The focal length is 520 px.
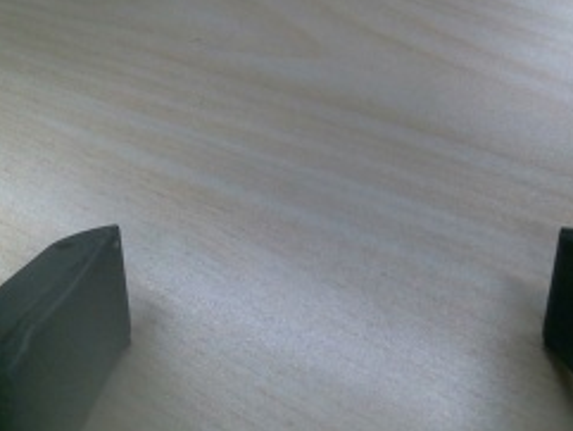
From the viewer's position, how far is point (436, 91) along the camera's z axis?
15.9 centimetres

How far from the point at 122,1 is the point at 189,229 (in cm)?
9.7

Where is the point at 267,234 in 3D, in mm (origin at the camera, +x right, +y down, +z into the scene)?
(-5, 5, 137)

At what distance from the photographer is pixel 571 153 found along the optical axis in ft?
0.482

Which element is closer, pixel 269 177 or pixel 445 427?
pixel 445 427

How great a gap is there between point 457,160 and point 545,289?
0.138 ft

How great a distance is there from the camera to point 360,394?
4.59 inches

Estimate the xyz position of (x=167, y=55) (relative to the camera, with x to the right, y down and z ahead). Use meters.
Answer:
(-0.039, -0.052, 0.170)

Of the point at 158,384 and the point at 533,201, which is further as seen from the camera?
the point at 533,201

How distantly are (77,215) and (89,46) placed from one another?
0.065 m

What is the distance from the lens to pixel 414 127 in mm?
153

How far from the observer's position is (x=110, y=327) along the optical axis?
0.303ft

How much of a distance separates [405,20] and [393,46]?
14mm

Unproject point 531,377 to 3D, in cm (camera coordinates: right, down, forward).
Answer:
(5.7, 3.7, 11.8)

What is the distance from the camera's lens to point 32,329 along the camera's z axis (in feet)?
0.222

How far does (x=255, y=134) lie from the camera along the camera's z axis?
15.3 centimetres

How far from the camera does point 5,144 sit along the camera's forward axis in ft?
0.506

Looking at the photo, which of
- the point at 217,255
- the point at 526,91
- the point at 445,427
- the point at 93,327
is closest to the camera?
the point at 93,327

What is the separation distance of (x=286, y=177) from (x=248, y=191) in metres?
0.011

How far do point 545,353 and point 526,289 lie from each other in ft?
0.053

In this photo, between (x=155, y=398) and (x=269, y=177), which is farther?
(x=269, y=177)

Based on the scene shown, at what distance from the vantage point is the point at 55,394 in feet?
0.241

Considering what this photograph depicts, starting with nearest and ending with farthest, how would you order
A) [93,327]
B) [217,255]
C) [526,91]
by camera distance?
[93,327] < [217,255] < [526,91]
